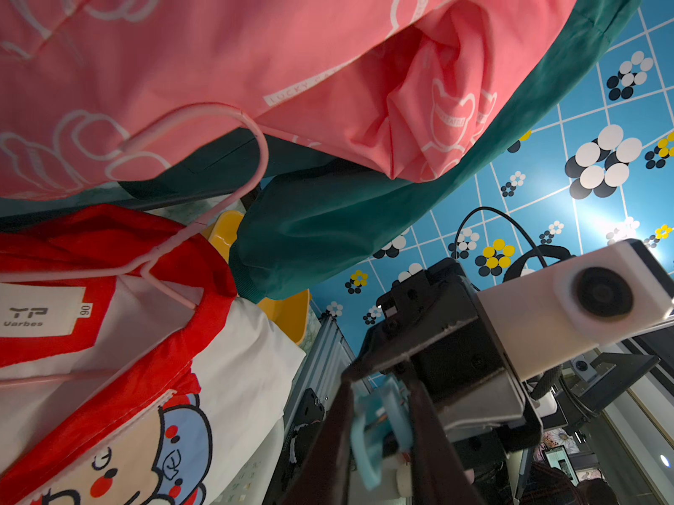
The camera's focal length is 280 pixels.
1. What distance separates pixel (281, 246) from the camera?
28.7 centimetres
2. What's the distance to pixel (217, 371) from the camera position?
29.0 centimetres
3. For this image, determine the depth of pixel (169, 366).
22.4 centimetres
